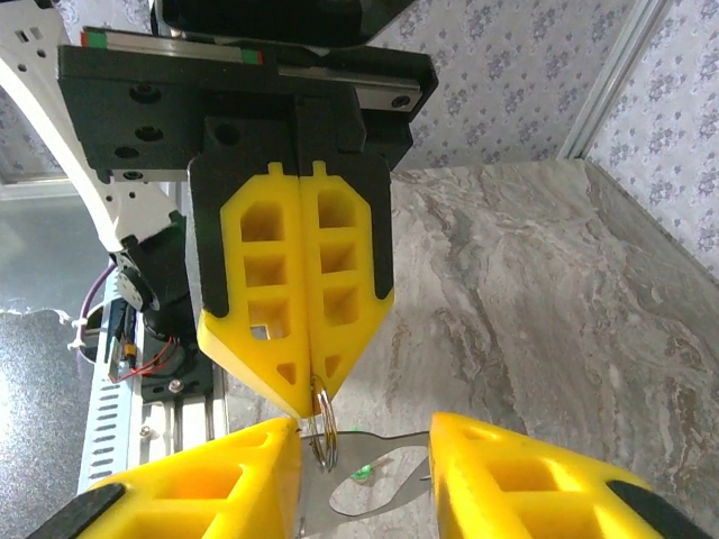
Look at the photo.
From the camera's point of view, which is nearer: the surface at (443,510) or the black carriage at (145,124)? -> The surface at (443,510)
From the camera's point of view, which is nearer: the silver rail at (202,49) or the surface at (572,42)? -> The silver rail at (202,49)
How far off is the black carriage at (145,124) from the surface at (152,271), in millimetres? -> 315mm
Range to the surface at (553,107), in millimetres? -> 824mm
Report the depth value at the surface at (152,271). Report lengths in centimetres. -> 39.2cm
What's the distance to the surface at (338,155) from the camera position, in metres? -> 0.114m
